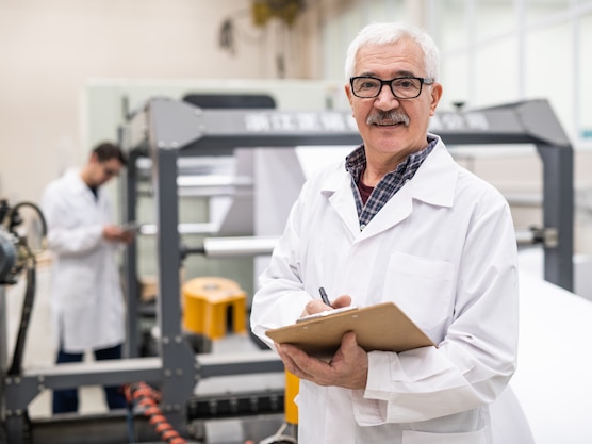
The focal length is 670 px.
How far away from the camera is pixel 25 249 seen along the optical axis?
220 centimetres

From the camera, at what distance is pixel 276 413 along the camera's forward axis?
248 centimetres

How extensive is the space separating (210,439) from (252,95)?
272 centimetres

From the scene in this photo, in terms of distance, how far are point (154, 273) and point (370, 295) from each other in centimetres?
351

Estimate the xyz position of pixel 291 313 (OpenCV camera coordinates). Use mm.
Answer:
(-9, 172, 1264)

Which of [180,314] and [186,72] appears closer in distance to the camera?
[180,314]

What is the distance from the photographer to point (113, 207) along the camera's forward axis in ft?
13.8

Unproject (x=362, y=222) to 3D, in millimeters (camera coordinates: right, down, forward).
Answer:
(127, 0, 1281)

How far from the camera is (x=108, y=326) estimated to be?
3505 mm

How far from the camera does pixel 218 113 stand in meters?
2.23

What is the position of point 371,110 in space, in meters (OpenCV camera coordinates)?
(0.14, -0.21, 1.26)

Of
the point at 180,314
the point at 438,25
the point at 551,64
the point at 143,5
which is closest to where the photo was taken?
the point at 180,314

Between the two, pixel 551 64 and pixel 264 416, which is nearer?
pixel 264 416

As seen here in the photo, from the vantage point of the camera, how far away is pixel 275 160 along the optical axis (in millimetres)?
3012

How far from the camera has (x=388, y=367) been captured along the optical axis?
1.11 meters

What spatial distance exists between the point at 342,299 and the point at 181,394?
1.20 metres

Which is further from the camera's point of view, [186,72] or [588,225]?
[186,72]

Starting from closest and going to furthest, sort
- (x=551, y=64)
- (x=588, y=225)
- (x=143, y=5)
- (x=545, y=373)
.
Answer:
1. (x=545, y=373)
2. (x=588, y=225)
3. (x=551, y=64)
4. (x=143, y=5)

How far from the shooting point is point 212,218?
14.8ft

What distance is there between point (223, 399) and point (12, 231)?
96 centimetres

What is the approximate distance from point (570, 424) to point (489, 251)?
0.45 meters

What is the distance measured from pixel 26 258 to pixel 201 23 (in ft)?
26.2

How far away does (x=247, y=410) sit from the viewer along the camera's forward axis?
251cm
